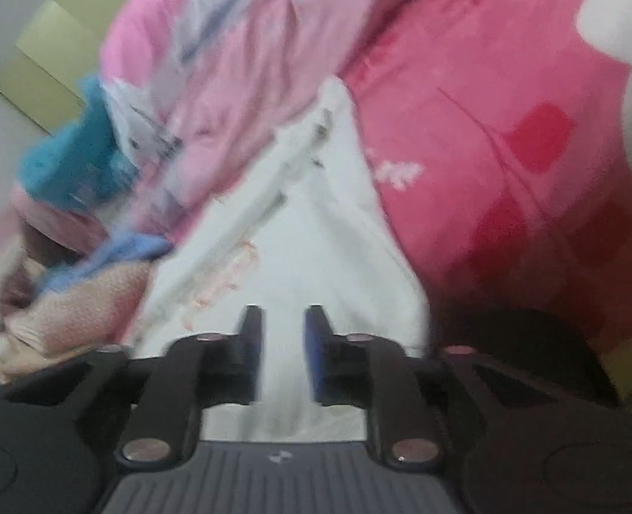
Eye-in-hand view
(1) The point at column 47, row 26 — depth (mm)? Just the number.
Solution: 2031
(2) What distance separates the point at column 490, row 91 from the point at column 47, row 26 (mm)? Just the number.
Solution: 2646
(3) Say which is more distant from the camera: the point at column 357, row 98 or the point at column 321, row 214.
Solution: point at column 357, row 98
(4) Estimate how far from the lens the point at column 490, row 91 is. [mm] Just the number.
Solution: 330
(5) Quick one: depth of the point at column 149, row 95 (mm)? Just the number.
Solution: 1010
